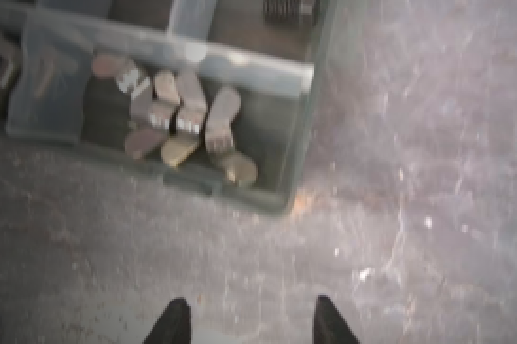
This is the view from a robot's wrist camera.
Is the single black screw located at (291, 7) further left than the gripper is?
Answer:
No
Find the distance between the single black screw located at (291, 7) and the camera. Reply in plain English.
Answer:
Approximately 20.1 cm.
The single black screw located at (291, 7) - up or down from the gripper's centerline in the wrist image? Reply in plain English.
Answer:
Up in the wrist-cam view.
